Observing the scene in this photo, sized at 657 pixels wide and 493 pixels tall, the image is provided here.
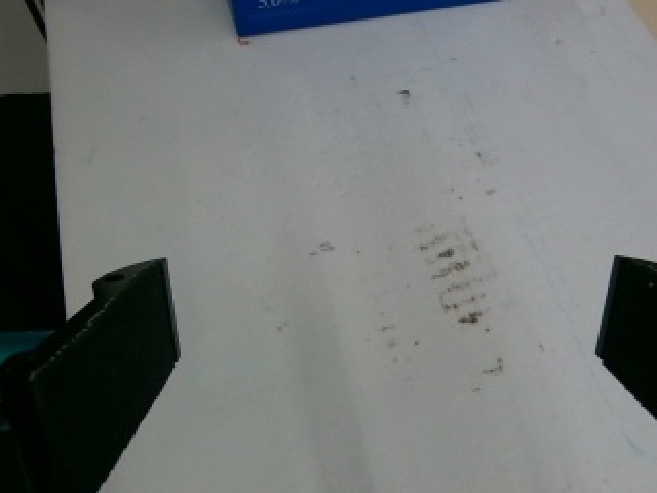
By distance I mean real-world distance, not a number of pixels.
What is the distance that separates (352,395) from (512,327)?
11.1 cm

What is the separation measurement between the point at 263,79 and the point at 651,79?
1.072 feet

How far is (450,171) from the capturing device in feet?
1.056

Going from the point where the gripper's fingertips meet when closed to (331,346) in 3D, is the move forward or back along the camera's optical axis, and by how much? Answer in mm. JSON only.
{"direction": "forward", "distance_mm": 157}

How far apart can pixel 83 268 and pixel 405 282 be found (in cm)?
20.2

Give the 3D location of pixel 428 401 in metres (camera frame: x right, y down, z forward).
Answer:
(0.059, 0.091, 0.261)

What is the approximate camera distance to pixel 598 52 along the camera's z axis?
378mm

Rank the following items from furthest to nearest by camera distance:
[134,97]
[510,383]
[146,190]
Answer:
[134,97] → [146,190] → [510,383]

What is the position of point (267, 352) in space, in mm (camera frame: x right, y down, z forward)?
(-36, 63, 266)

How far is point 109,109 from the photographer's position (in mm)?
325

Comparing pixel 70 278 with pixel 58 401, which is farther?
pixel 70 278

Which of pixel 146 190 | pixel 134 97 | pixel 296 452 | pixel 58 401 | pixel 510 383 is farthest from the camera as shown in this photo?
pixel 134 97

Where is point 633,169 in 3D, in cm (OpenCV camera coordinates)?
(23.3, -5.9, 33.4)

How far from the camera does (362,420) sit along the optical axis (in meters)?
0.255

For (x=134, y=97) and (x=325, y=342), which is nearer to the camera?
(x=325, y=342)

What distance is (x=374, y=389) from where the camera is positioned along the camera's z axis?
262mm

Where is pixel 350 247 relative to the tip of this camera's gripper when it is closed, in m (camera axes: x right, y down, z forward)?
(0.003, -0.006, 0.182)

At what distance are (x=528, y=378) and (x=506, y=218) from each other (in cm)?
10.9

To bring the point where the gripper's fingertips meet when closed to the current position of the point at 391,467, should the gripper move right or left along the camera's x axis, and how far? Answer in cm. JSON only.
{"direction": "right", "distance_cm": 2.4}

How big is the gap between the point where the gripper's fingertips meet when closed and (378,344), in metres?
0.169

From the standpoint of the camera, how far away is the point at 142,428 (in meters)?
0.246

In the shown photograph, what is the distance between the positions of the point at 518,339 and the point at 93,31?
1.272ft

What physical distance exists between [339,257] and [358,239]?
18mm

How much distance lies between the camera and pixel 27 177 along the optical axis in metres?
0.372

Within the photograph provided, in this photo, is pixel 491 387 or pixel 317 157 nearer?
pixel 491 387

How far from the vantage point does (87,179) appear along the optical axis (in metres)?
0.303

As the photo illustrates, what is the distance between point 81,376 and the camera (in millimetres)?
67
